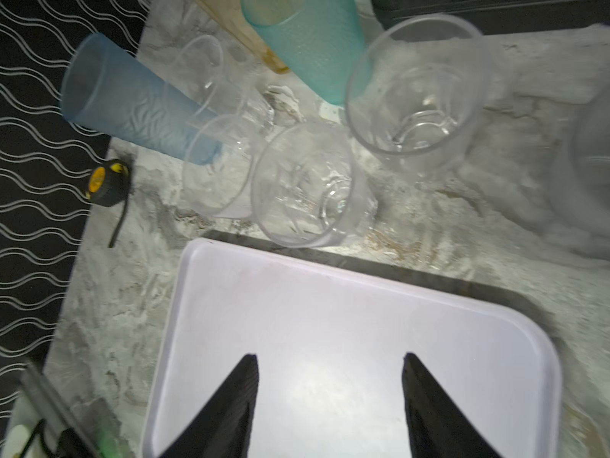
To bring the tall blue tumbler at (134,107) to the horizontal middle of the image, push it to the right.
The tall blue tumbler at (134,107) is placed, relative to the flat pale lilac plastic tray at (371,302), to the left in this shot.
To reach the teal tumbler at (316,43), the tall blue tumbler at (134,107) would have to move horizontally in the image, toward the right.
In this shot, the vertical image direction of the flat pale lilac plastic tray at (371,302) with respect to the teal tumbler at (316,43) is down.
